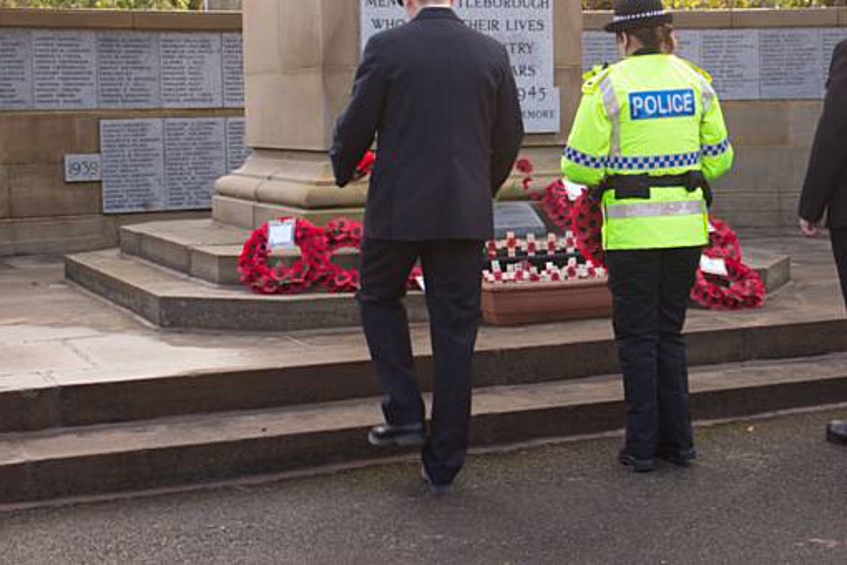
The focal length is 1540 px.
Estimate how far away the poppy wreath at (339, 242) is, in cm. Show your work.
Edges: (343, 218), (348, 292)
True span ≈ 38.0 cm
Apparent span = √((348 − 343)² + (292 − 218)²) = 74 px
Depth = focal length × true span ÷ apparent span = 1540 × 38.0 ÷ 74 = 790.8 cm
